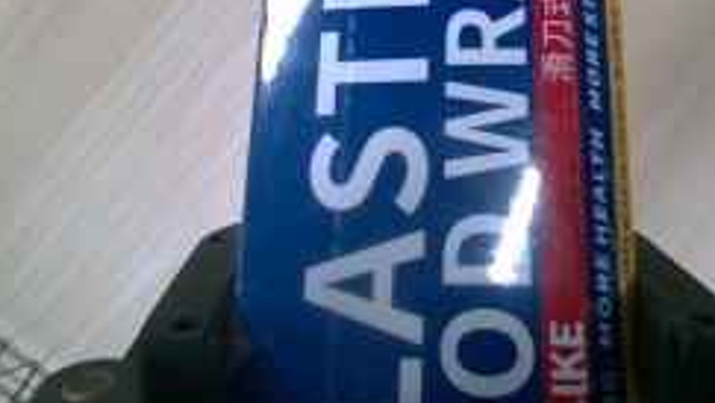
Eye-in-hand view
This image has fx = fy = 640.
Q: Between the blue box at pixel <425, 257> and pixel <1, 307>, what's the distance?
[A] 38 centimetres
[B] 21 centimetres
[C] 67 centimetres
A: B
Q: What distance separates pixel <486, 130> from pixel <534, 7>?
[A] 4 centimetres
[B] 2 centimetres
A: B
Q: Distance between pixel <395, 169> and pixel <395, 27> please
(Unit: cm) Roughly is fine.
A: 2 centimetres.
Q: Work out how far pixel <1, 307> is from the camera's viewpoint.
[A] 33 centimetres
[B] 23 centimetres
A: B
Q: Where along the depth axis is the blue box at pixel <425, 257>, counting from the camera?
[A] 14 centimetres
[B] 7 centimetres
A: B
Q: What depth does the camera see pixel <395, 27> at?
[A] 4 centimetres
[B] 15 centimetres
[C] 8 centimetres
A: C
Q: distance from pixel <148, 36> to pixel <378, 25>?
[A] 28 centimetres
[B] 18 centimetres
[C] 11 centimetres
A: B
